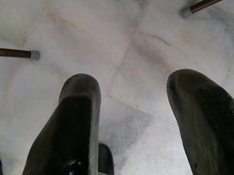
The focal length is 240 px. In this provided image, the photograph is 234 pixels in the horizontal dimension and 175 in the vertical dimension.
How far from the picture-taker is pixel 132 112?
0.652m

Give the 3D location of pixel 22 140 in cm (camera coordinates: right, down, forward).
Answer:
(-25.6, 14.5, 64.7)

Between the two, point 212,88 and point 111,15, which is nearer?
point 212,88

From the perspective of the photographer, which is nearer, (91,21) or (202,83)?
(202,83)

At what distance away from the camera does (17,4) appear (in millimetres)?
672

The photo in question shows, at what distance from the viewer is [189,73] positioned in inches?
3.82

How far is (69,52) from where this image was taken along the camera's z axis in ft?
2.171

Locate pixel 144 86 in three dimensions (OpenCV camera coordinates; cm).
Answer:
(7.4, -0.4, 65.6)

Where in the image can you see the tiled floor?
(112, 25)

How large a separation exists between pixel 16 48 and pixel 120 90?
1.040ft

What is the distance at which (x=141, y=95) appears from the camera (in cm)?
65.5

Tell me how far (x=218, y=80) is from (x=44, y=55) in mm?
484

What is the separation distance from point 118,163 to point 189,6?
47.7 centimetres

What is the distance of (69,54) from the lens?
2.171ft

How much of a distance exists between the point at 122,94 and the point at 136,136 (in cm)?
11.8

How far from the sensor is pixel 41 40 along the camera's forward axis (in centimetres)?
66.4

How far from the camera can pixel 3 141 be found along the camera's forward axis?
647 millimetres
